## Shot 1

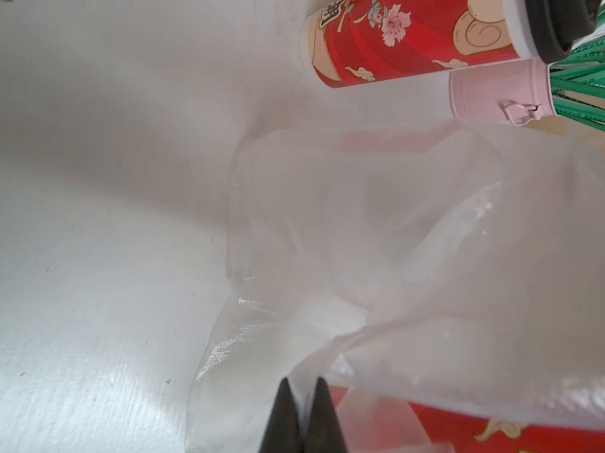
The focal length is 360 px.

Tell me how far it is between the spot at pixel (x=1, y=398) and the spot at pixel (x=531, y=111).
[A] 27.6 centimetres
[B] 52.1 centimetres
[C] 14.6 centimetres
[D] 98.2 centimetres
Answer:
[B] 52.1 centimetres
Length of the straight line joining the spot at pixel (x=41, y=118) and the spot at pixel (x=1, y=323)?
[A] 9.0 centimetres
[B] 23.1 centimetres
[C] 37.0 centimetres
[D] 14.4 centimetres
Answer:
[A] 9.0 centimetres
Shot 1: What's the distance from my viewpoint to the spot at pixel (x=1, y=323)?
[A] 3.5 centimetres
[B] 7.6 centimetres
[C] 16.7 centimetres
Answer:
[C] 16.7 centimetres
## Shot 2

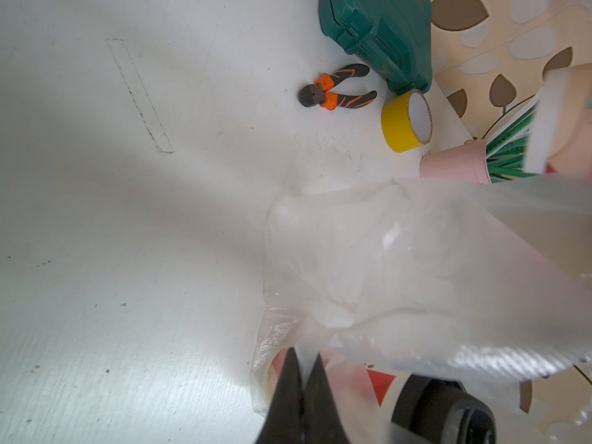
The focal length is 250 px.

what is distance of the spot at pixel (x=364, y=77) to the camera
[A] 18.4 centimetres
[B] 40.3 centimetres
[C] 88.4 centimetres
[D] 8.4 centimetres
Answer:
[B] 40.3 centimetres
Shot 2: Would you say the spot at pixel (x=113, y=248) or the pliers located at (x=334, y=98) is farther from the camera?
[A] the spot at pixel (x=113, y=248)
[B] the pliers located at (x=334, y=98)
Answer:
[B] the pliers located at (x=334, y=98)
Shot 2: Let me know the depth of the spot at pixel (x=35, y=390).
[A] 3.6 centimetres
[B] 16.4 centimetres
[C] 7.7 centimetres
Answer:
[B] 16.4 centimetres
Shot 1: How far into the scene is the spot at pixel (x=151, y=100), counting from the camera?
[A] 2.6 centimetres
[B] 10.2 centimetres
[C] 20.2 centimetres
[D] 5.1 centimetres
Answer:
[C] 20.2 centimetres
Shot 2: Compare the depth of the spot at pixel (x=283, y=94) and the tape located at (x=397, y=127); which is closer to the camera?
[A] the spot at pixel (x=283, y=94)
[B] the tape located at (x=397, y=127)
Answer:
[A] the spot at pixel (x=283, y=94)
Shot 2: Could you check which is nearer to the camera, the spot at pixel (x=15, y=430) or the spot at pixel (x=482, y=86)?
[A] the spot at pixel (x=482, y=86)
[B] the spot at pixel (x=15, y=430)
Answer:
[B] the spot at pixel (x=15, y=430)
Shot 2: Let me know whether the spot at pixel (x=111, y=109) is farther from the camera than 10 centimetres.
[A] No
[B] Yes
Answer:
[B] Yes
